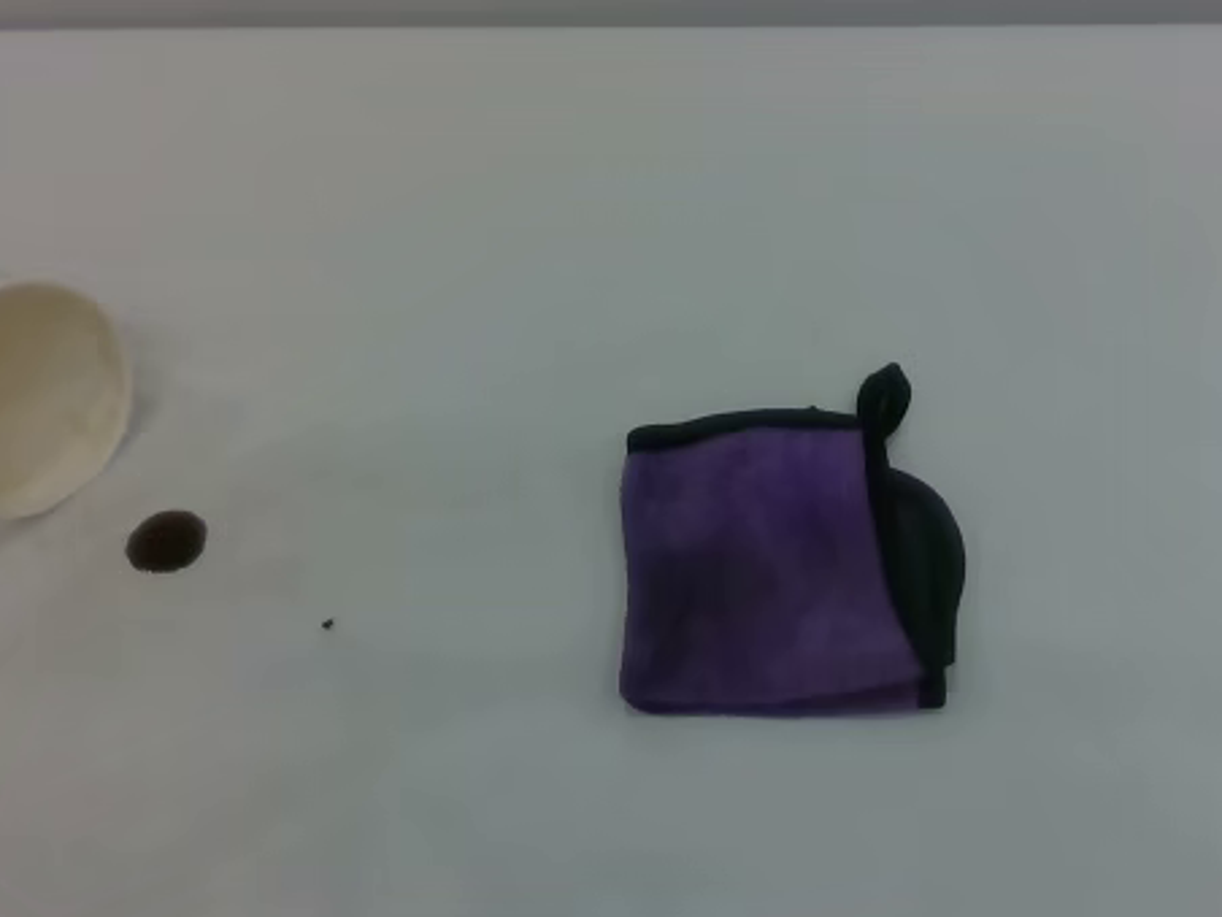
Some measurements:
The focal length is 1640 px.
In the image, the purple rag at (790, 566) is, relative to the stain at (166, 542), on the right.
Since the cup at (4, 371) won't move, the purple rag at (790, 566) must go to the left in the image to meet it.
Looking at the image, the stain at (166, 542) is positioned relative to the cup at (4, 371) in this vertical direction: down.
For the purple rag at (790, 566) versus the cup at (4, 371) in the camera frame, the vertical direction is down.
